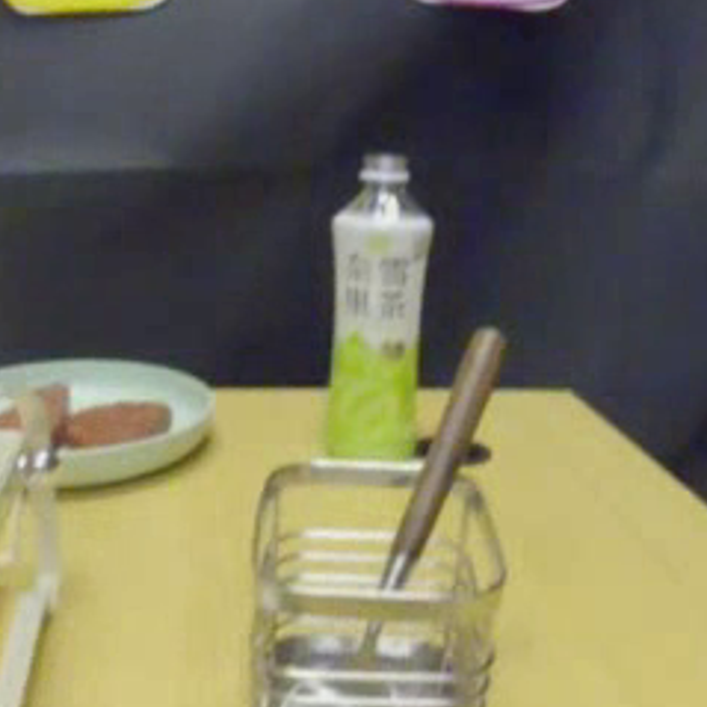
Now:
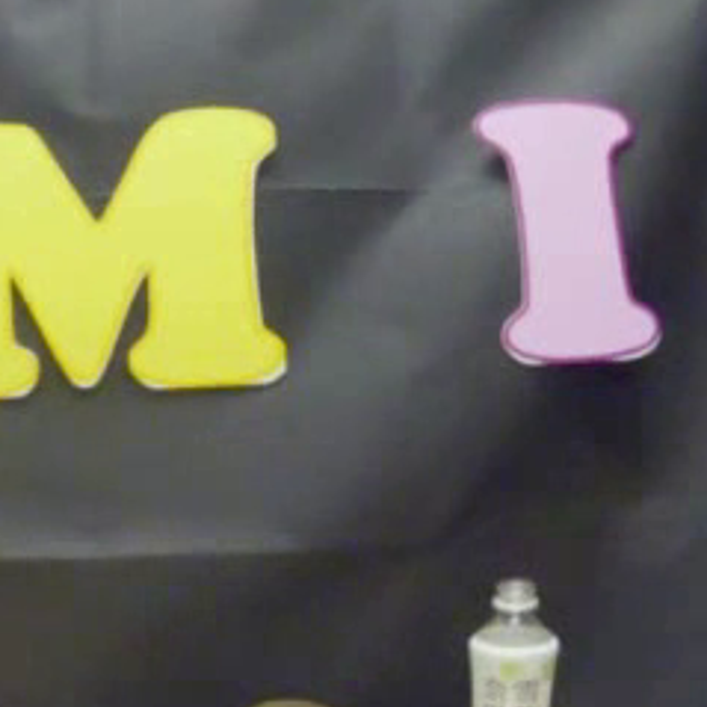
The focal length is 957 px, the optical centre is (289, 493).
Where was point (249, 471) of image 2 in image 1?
[122, 92]
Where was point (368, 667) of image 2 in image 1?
[241, 302]
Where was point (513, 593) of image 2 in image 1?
[383, 164]
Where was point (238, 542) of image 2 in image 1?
[100, 172]
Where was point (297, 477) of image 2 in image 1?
[171, 97]
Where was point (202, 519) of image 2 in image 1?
[64, 147]
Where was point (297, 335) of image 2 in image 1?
out of view
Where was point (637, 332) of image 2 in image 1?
out of view
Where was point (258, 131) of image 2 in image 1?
out of view
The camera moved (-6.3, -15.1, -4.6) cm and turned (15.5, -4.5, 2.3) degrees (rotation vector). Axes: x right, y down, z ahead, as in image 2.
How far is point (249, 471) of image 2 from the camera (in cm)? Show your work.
Match in image 1: (122, 92)
Lens distortion: too large to triangulate
Depth: about 90.7 cm
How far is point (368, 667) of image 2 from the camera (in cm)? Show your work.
Match in image 1: (241, 302)
Lens distortion: too large to triangulate
Depth: about 92.5 cm
